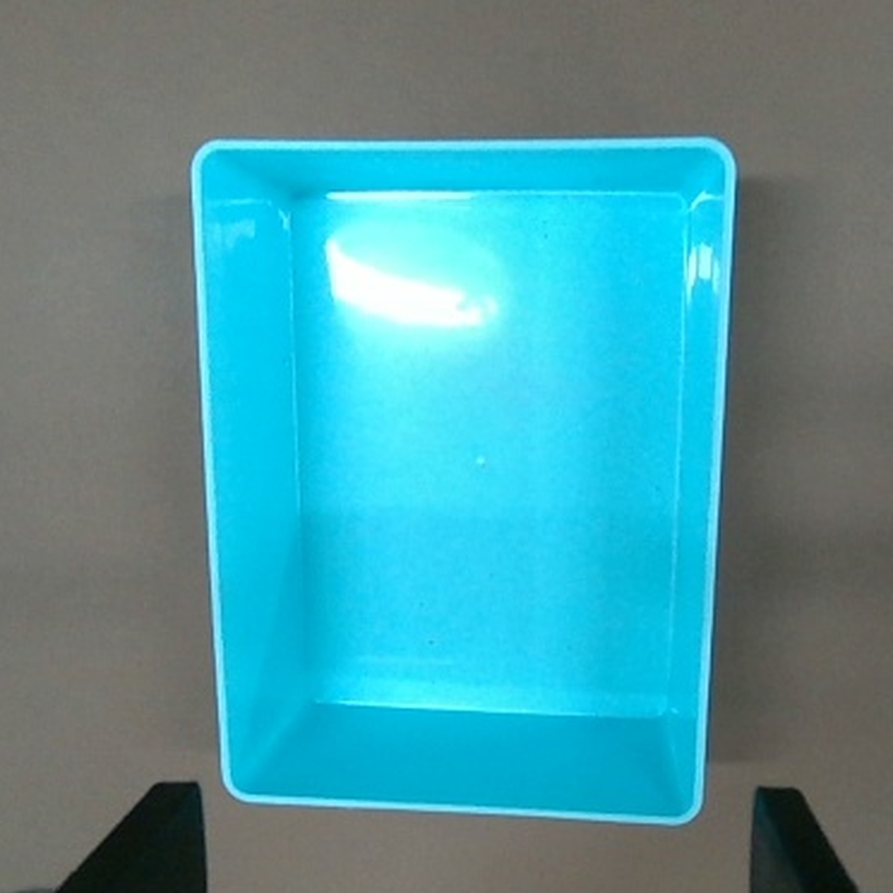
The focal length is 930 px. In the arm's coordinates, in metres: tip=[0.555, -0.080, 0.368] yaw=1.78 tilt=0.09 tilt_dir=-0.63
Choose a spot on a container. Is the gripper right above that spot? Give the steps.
Container: pixel (462, 339)
Spot straight below the gripper: (563, 498)
Gap right in the picture ≈ -0.055 m
Gap up in the picture ≈ 0.091 m
Picture right, in the arm's axes = (cos(yaw), sin(yaw)) = (cos(1.78), sin(1.78)) = (-0.208, 0.978)
Picture up, in the arm's axes = (-sin(yaw), cos(yaw)) = (-0.978, -0.208)
Move = gap right × picture right + gap up × picture up = -0.055 × (-0.208, 0.978) + 0.091 × (-0.978, -0.208) = (-0.078, -0.073) m
New position = tip + move = (0.555, -0.080) + (-0.078, -0.073) = (0.477, -0.153) m
Length of the move = √((-0.078)² + (-0.073)²) = 0.107 m
Lined up (within 0.02 m)? 0.107 ≥ 0.02, so no
